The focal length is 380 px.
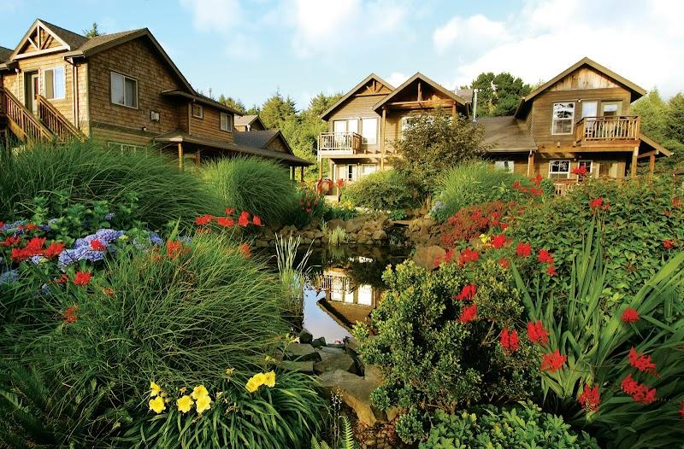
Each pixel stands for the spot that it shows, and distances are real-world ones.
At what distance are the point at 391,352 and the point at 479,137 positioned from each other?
40.8ft

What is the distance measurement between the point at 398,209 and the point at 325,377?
10.6 m

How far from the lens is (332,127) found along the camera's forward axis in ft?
72.7

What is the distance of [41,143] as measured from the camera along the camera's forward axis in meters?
4.16

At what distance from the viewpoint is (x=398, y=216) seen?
41.1ft

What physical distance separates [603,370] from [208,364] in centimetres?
199

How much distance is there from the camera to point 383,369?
2.03 meters

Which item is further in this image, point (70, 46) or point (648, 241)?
point (70, 46)

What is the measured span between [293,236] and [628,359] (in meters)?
8.59

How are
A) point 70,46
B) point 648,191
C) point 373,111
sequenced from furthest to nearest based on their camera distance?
point 373,111, point 70,46, point 648,191

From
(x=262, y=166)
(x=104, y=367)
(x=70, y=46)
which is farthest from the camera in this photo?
(x=70, y=46)

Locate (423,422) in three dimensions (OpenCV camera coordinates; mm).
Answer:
(421, 1025, 1979)

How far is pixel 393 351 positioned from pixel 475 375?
400 mm

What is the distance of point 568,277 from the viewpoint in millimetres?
2646

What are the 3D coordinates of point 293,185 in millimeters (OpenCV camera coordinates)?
(-1360, -1095, 10805)

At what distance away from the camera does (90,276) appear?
6.79ft

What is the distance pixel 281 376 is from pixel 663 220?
275cm

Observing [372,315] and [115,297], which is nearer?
[115,297]

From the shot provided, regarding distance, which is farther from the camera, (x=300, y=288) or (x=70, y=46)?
(x=70, y=46)

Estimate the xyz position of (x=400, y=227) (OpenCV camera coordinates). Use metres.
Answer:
(1.78, 0.09, 11.70)

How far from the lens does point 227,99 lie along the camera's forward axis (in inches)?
1761

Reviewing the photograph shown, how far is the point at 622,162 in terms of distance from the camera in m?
18.0

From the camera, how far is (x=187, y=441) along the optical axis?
1695mm
